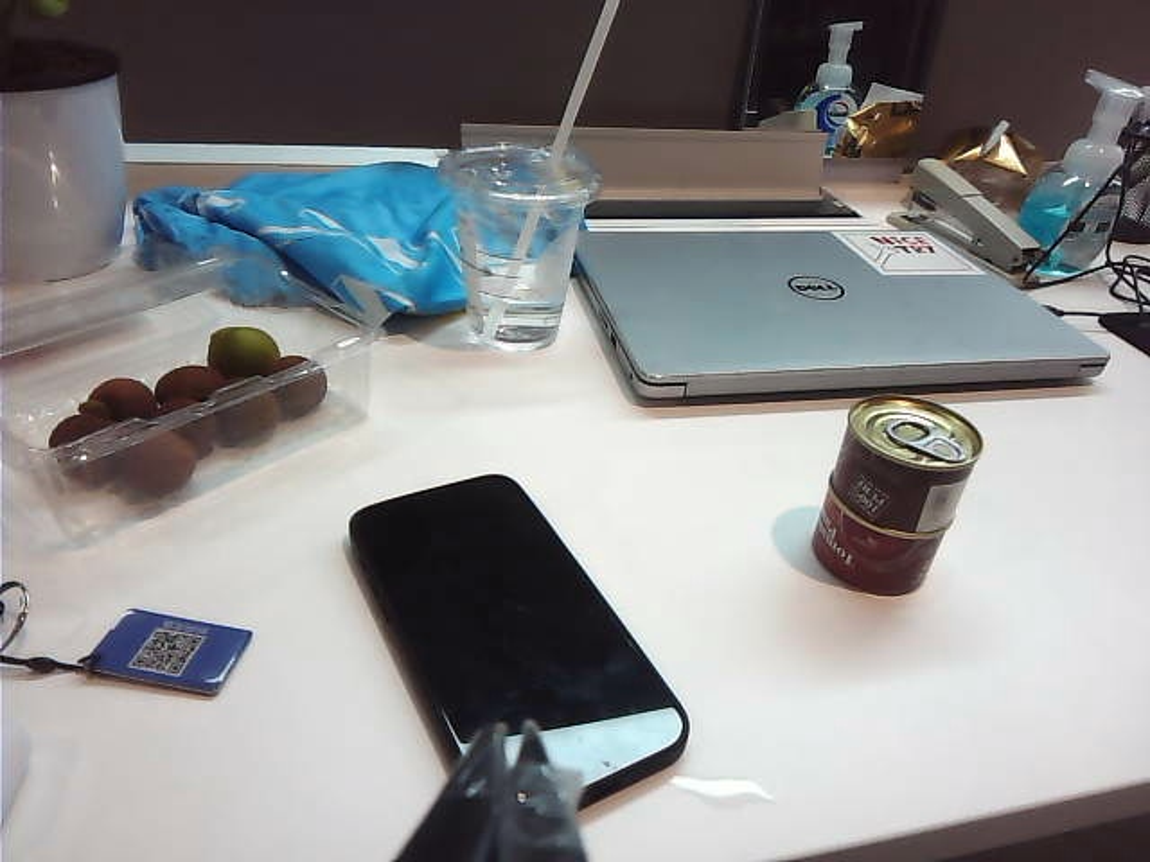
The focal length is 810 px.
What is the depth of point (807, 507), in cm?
41.0
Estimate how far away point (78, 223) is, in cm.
52.9
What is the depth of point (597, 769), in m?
0.272
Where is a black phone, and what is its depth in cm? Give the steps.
Location: (511, 629)
Edge pixels: (419, 708), (592, 582)
Apparent size = sqrt((592 - 419)^2 + (708 - 582)^2) = 214 px
True size: about 8.4 cm
Distance = focal length * true size / apparent size = 810 * 8.4 / 214 = 31.8 cm
